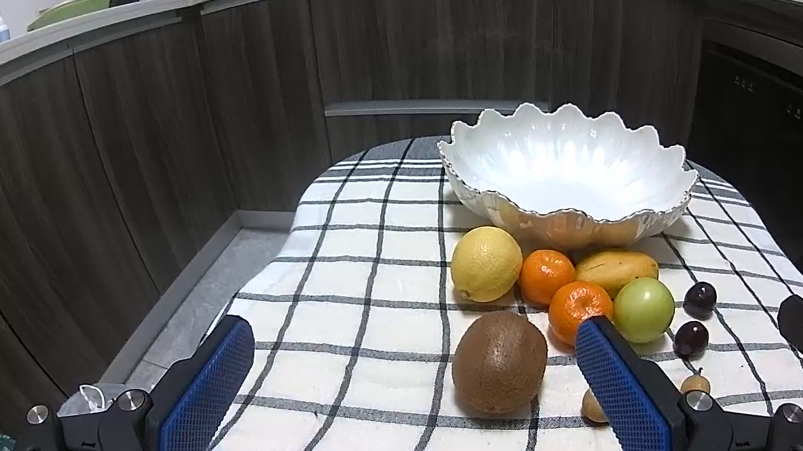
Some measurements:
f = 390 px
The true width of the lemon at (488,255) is 5.3 centimeters.
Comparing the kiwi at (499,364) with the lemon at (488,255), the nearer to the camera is the kiwi.
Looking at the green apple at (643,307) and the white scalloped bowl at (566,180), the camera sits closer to the green apple.
